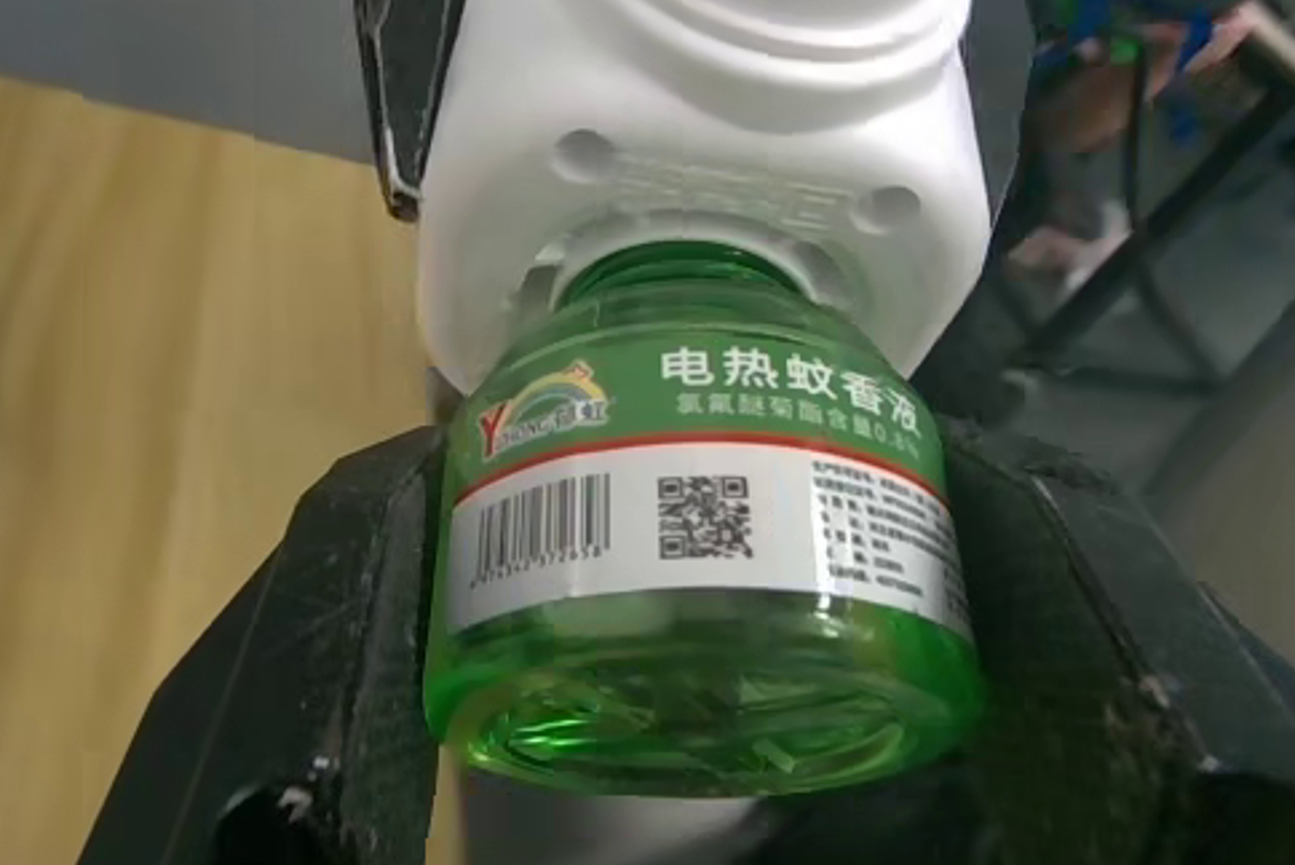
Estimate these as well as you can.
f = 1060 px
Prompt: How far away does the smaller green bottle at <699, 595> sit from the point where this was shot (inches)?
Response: 2.5 inches.

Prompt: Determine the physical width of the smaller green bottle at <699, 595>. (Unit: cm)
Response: 3.7 centimetres.

